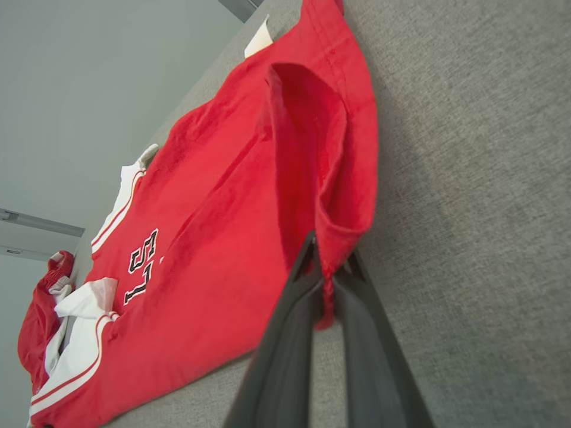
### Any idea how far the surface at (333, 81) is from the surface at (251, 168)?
around 7.2 centimeters

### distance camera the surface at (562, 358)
around 7.6 centimeters

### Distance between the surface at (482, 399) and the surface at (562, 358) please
around 2.8 centimeters

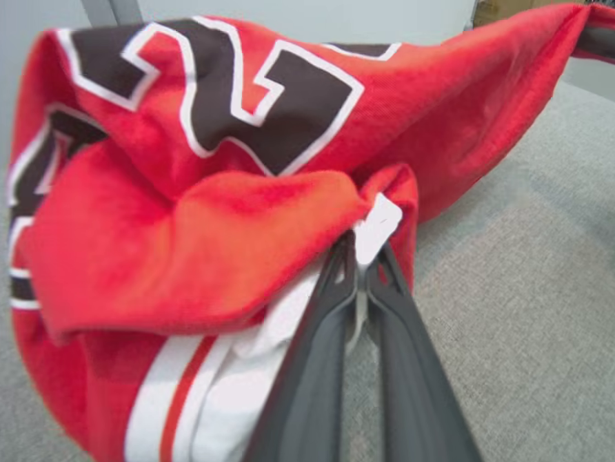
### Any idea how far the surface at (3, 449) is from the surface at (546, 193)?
around 32.3 centimeters

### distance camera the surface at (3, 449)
around 13.4 centimeters

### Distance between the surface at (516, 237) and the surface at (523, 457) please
around 12.2 centimeters

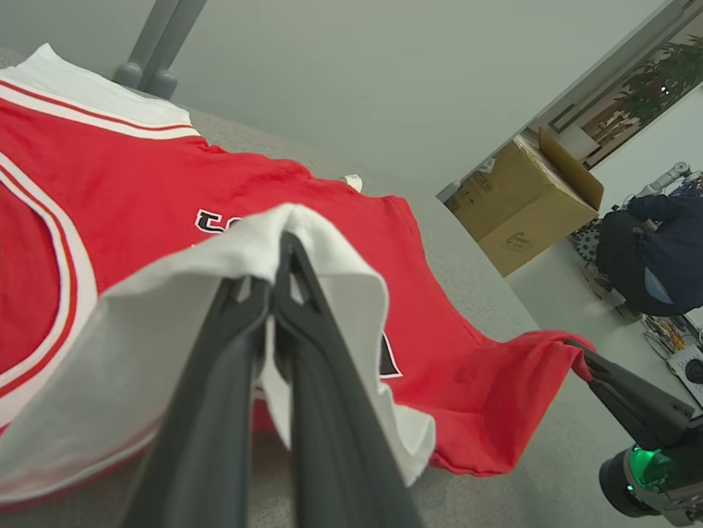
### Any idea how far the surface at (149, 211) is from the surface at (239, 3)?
around 48.6 centimeters

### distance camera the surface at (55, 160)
around 22.4 centimeters

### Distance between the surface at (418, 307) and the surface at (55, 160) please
around 29.4 centimeters

